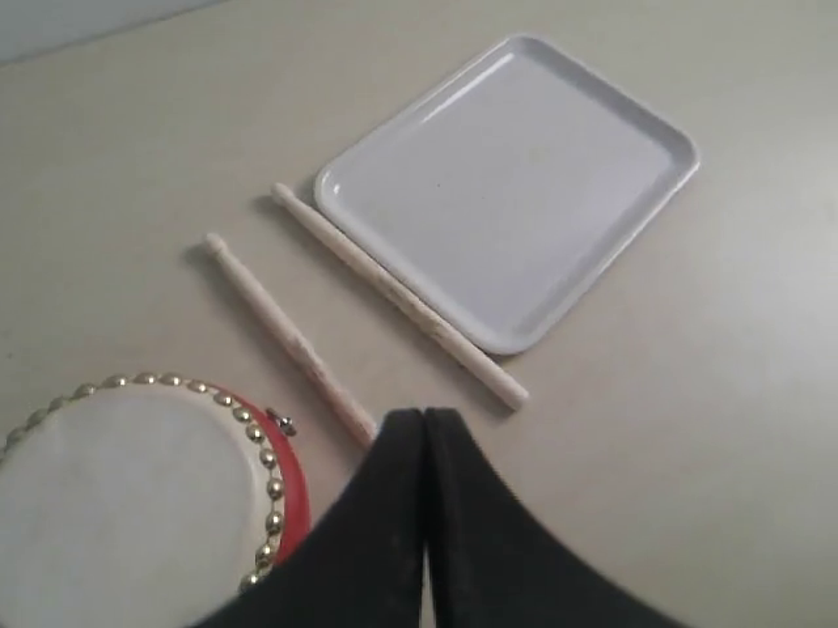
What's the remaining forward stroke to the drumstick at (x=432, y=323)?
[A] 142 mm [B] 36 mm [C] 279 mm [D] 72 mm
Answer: [C]
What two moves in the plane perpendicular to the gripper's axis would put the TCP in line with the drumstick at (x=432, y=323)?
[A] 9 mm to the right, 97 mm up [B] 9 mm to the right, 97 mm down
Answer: [B]
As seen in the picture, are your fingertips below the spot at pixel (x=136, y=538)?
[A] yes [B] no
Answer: [B]
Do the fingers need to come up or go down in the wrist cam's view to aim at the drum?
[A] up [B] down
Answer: [B]
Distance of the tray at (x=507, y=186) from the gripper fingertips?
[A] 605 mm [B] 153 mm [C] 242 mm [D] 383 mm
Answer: [D]
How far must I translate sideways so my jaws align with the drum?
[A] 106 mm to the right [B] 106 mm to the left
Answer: [B]
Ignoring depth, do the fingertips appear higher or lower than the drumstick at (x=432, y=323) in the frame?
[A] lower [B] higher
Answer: [A]
